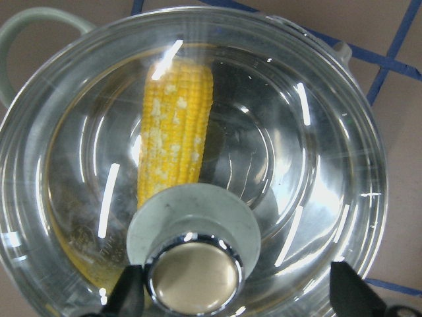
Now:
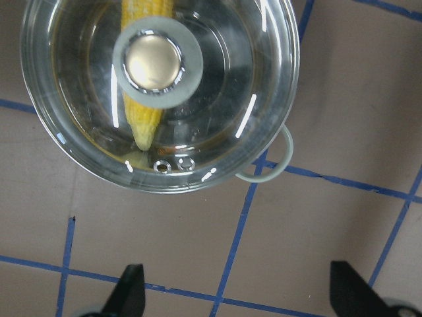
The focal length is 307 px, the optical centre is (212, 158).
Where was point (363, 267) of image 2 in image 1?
out of view
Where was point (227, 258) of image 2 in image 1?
out of view
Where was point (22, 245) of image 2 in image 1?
out of view
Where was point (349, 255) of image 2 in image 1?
out of view
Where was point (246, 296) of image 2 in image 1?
out of view
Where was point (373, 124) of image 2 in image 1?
out of view
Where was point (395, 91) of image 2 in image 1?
out of view
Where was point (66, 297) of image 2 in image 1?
out of view
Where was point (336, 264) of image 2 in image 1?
on the gripper
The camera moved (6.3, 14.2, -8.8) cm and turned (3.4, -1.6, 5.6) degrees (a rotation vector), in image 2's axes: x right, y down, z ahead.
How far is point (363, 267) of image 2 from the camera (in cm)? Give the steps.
Match in image 1: out of view, so can't triangulate
Estimated depth ≈ 50.0 cm
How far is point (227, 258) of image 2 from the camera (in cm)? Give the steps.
Match in image 1: out of view, so can't triangulate
Estimated depth ≈ 48.8 cm
